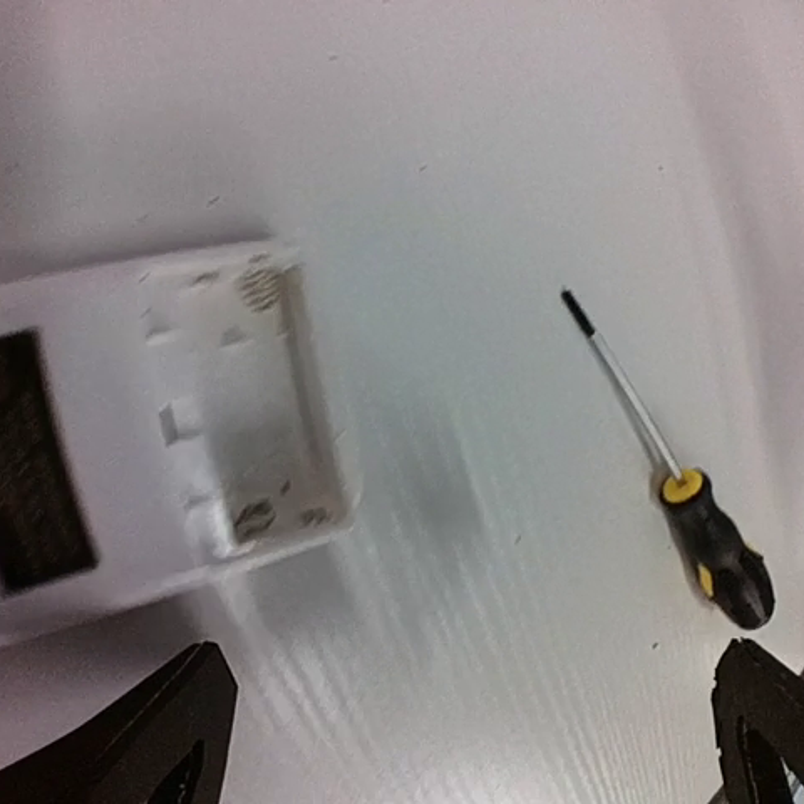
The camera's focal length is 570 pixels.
* **left-right and up-down from the gripper axis to the black label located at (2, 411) (inches; use signs: + is right and up):** (-2.7, +2.3)
* **required lateral move for the screwdriver:** right
* **fingertip advance needed to reach the screwdriver (inches):** 3.0
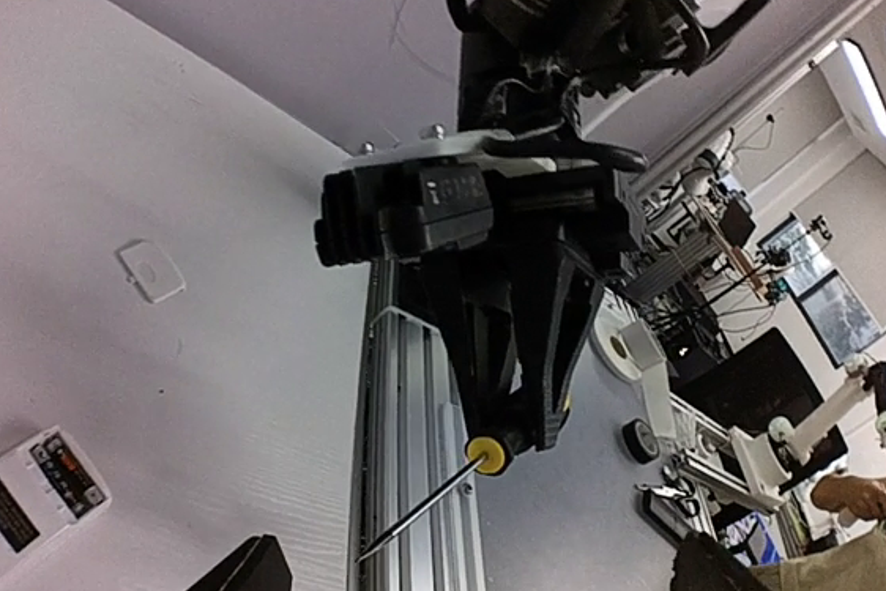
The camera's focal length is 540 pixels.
* **required lateral move for the white rectangular plastic remote control:** left
* **fingertip advance needed to reach the white rectangular plastic remote control (inches):** 3.0
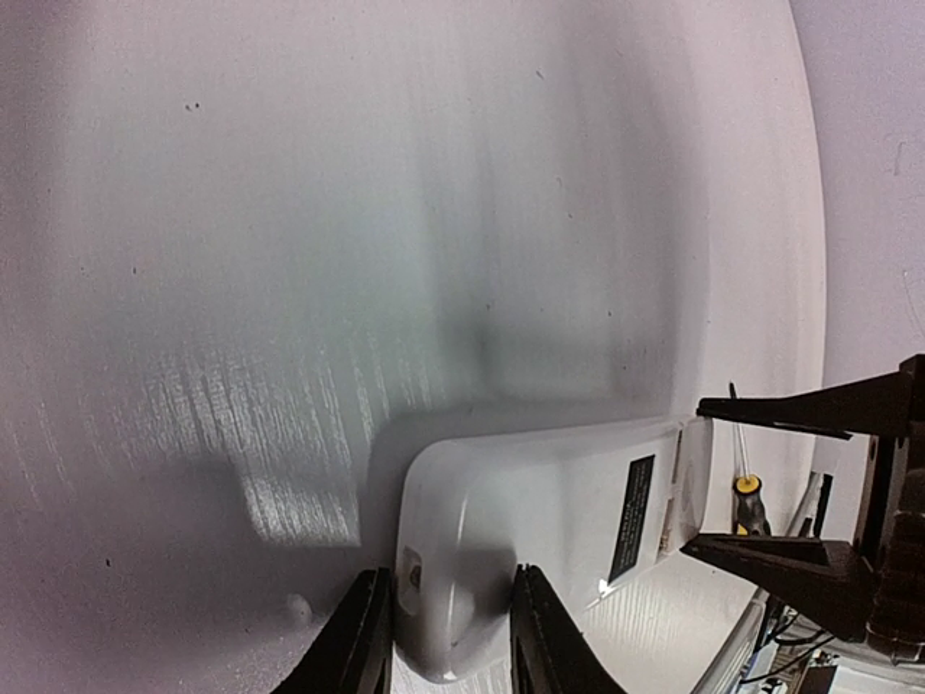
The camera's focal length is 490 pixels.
* **required lateral move for the black-and-yellow plastic-handled screwdriver:** right
* **fingertip advance needed to reach the black-and-yellow plastic-handled screwdriver (inches):** 4.8
